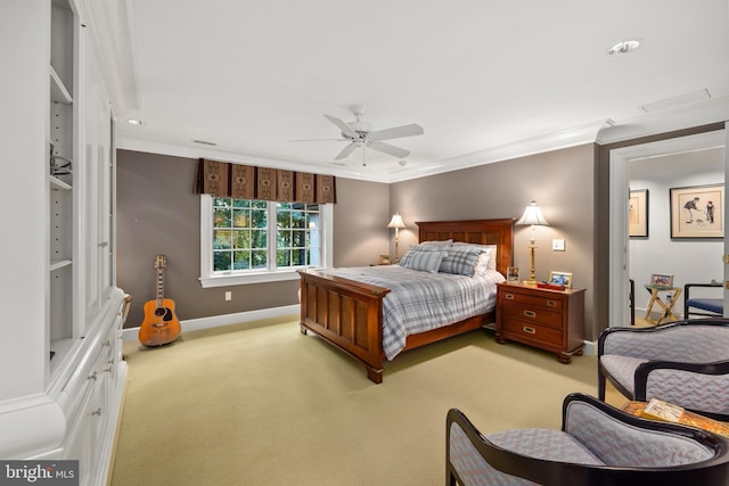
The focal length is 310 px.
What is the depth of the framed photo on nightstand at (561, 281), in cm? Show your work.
Opposite edges: (548, 280), (572, 280)
Actual span: about 26.2 cm
Span in pixels = 572 - 548 = 24 px
Depth = focal length * actual span / span in pixels = 310 * 26.2 / 24 = 338.4 cm
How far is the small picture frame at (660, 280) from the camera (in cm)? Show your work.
Opposite edges: (650, 279), (673, 281)
Actual span: about 32.2 cm
Span in pixels = sqrt((673 - 650)^2 + (281 - 279)^2) = 23 px
Depth = focal length * actual span / span in pixels = 310 * 32.2 / 23 = 434.0 cm
